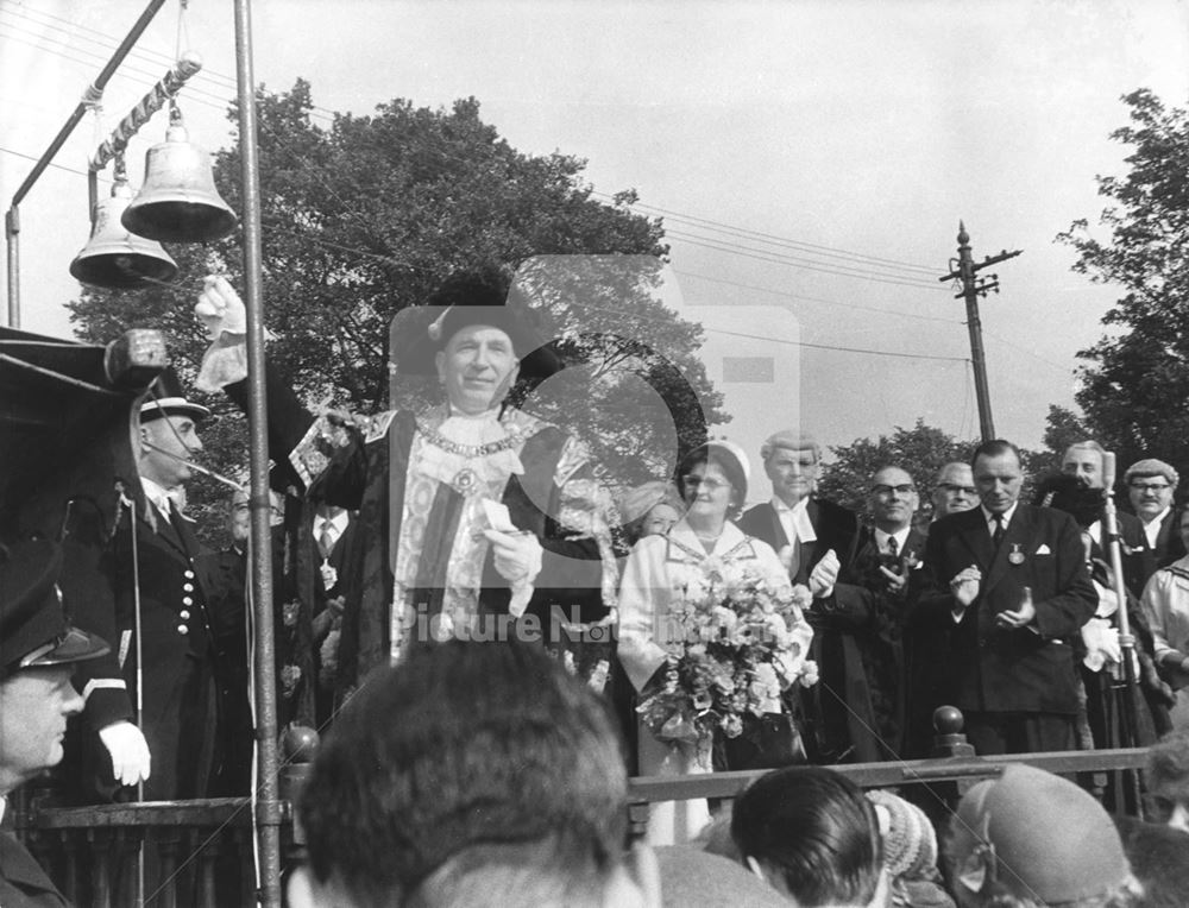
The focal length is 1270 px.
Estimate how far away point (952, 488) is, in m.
5.21
